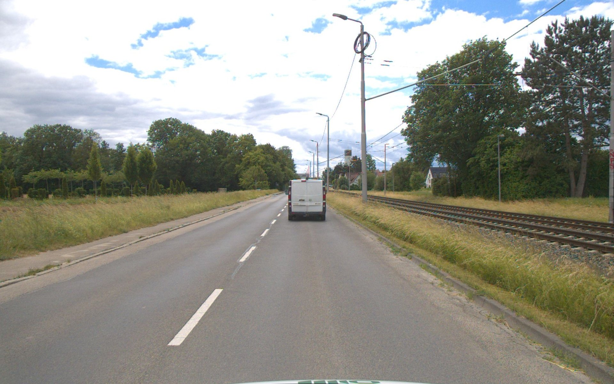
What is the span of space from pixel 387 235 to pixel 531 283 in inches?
350

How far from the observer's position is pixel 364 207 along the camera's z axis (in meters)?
20.4

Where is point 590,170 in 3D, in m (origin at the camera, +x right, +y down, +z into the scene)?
(25.57, -1.58, 47.41)

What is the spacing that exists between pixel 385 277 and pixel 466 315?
2.91 meters

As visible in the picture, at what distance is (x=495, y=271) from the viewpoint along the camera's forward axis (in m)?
8.23

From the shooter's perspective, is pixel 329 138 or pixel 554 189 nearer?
pixel 554 189

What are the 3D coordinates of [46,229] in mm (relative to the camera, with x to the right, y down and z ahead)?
(-7476, 1094, 14545)

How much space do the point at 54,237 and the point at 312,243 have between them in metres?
7.11

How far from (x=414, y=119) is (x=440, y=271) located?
60.8m

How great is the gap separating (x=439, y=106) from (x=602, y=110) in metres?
17.3

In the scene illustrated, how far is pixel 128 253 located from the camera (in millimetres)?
12759

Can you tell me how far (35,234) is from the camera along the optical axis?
1412 cm

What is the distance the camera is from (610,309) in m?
5.16

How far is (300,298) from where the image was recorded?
7.27 metres

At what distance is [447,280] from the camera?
892 cm

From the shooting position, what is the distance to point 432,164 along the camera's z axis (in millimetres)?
75692

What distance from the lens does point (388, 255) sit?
39.1 feet

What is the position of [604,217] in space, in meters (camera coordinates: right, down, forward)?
(14.37, 1.34, 25.35)

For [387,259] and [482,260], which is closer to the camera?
[482,260]

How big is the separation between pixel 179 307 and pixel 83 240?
31.8ft

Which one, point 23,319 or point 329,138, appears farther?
point 329,138

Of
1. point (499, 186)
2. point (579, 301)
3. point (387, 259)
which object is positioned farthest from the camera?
point (499, 186)

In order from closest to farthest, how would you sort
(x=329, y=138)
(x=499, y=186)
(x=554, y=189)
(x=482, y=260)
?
(x=482, y=260) < (x=554, y=189) < (x=499, y=186) < (x=329, y=138)
